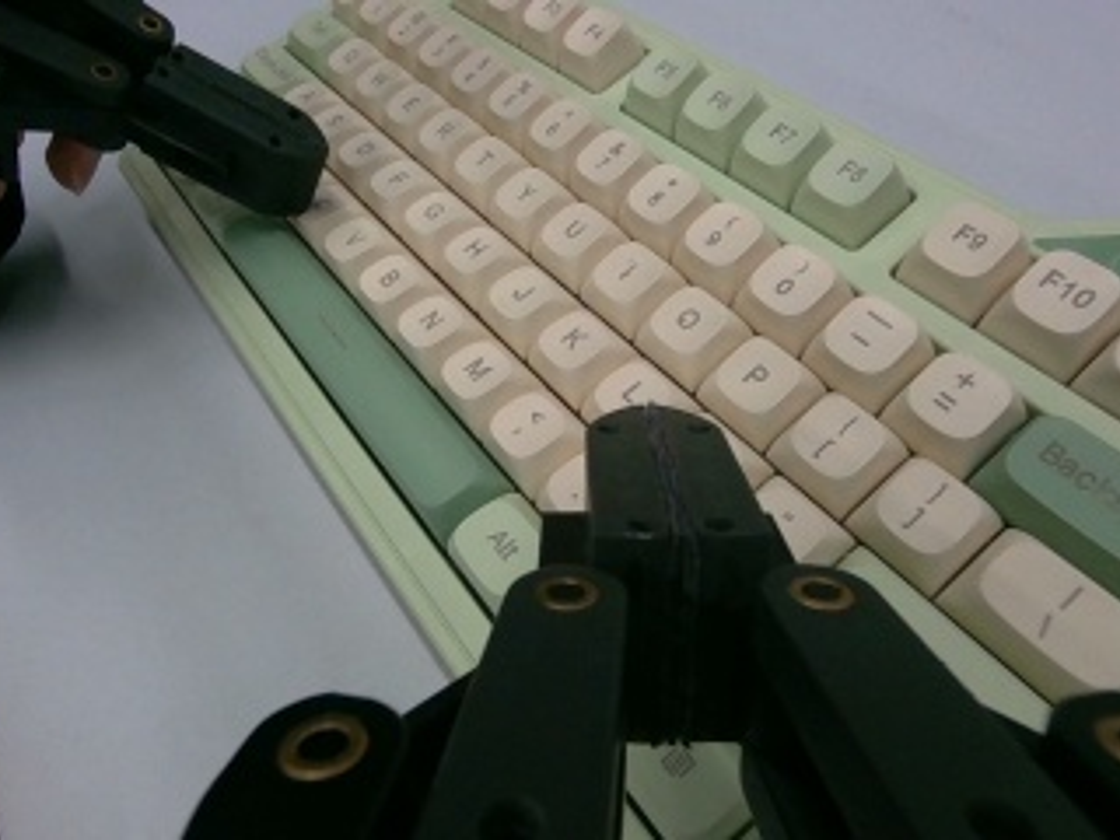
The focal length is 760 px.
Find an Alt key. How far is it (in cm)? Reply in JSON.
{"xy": [509, 526], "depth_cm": 14.0}
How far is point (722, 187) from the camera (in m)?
0.173
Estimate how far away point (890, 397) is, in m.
0.137
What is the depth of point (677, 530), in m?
0.069
